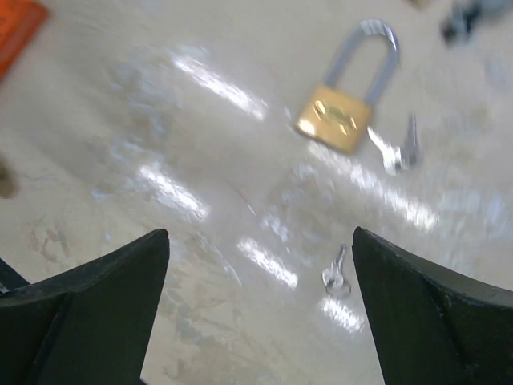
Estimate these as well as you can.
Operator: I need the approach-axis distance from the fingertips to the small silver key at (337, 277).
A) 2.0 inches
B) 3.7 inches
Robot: A)
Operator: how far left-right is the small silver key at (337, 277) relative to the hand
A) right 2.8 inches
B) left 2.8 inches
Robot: A)
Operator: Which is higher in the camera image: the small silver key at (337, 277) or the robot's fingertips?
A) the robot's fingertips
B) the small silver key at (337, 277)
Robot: A)
